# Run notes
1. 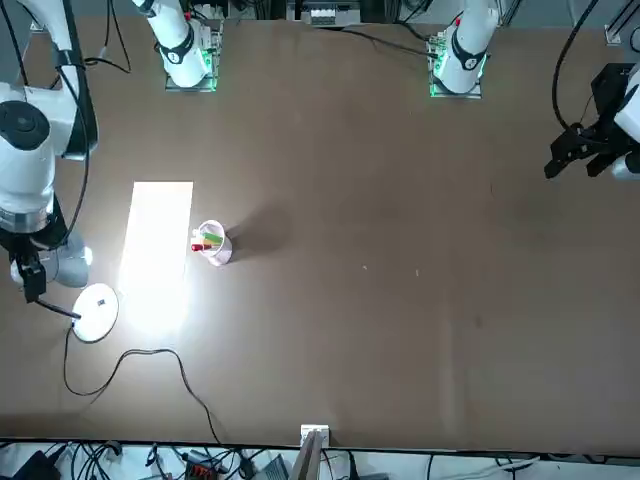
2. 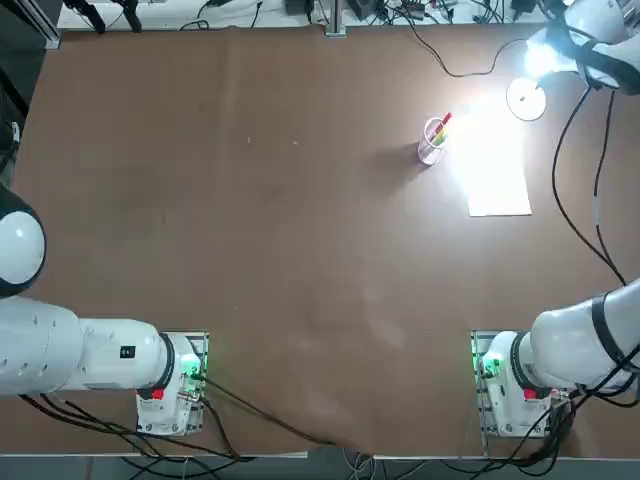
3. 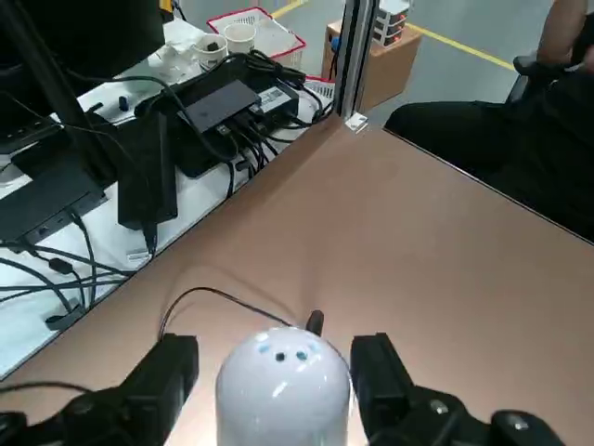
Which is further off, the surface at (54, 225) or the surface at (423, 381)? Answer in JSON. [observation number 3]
{"estimate": "surface at (54, 225)"}
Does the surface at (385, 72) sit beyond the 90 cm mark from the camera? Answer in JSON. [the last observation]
{"estimate": true}
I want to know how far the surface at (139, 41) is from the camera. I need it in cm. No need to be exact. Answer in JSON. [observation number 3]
{"estimate_cm": 65}
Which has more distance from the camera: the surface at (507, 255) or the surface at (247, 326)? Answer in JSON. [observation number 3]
{"estimate": "surface at (507, 255)"}
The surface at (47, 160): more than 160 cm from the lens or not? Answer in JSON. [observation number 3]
{"estimate": false}
